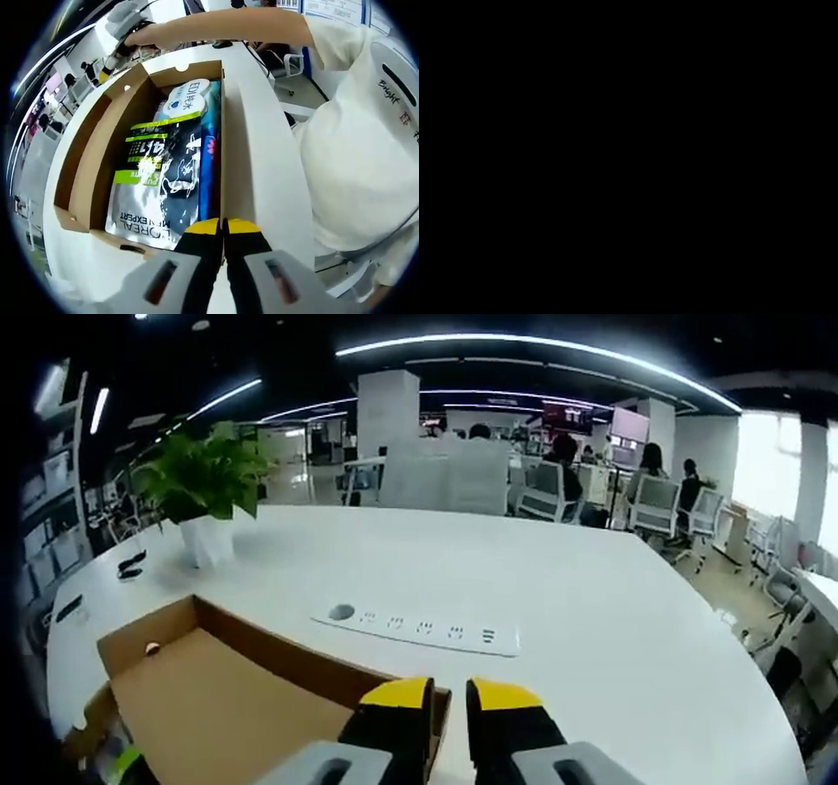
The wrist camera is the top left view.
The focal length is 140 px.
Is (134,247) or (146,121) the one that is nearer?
(134,247)

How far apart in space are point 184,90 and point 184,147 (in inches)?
4.74

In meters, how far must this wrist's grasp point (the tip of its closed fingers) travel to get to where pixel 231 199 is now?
0.06

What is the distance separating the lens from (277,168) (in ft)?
0.65

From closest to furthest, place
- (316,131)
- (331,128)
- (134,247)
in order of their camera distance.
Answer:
(134,247) → (331,128) → (316,131)

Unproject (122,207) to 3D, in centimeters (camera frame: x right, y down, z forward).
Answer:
(-11.0, 5.5, 12.1)

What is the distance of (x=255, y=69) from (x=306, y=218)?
0.40 metres

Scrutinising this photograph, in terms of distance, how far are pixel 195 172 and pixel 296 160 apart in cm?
16.1

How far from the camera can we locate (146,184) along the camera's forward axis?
0.437 feet

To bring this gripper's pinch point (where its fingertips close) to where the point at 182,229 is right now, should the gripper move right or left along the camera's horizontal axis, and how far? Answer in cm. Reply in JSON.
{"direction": "left", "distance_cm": 3.2}

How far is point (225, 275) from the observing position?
134 millimetres

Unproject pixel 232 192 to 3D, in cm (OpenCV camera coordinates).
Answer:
(1.8, 4.7, 18.9)

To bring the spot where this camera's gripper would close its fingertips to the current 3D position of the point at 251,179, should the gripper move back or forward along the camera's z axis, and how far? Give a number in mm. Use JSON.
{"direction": "forward", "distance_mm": 70}

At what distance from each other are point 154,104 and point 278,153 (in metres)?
0.26

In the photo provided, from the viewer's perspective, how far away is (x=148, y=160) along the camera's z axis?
0.15 meters

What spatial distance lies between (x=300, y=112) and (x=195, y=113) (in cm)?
34.7

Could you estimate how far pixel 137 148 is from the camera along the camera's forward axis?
15.7 centimetres

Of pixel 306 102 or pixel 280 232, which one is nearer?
pixel 280 232

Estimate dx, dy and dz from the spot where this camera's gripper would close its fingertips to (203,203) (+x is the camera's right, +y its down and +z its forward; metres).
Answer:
(-0.013, -0.008, 0.002)

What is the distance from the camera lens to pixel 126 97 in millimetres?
187

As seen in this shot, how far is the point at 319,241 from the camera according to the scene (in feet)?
0.58

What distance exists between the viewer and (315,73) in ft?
4.40

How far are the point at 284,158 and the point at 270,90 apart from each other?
0.18 metres

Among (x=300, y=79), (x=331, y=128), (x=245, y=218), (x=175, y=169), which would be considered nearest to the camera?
(x=175, y=169)

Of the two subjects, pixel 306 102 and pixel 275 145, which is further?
pixel 306 102

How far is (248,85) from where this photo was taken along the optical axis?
30.0 centimetres

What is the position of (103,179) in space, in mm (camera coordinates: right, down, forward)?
(-148, 27, 128)
